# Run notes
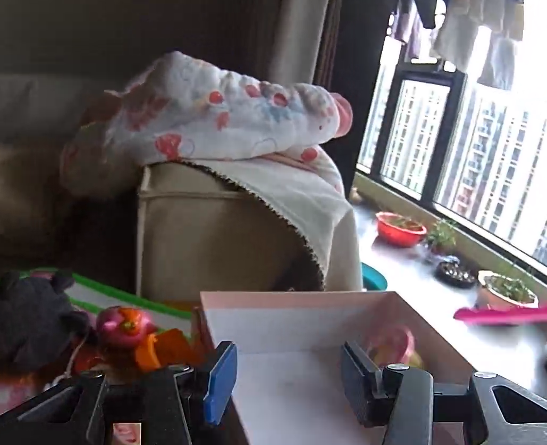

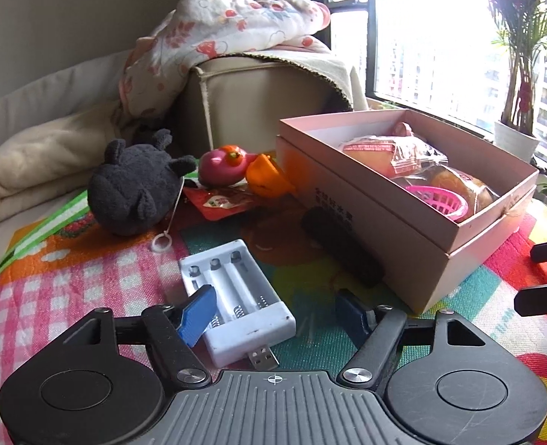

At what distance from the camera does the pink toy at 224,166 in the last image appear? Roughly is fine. The pink toy at 224,166 in the last image is at a depth of 0.24 meters.
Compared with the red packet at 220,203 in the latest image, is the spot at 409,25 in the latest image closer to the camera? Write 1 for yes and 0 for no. 0
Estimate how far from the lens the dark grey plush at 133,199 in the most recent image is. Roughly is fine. The scene depth at the dark grey plush at 133,199 in the most recent image is 0.19 meters.
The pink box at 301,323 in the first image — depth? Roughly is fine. The distance between the lens and the pink box at 301,323 in the first image is 0.35 meters.
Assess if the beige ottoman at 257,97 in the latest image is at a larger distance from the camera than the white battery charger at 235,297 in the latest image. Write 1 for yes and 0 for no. 1
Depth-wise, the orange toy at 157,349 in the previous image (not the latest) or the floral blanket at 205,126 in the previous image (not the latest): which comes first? Weighing the orange toy at 157,349 in the previous image (not the latest) against the floral blanket at 205,126 in the previous image (not the latest) for camera distance, the nearer is the orange toy.
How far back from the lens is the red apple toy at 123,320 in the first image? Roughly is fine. From where the picture was taken, the red apple toy at 123,320 in the first image is about 0.28 meters away.
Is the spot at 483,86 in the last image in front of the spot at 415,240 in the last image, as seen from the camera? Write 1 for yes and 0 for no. 0
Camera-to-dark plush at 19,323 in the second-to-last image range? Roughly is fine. The range from the camera to the dark plush at 19,323 in the second-to-last image is 0.23 meters.
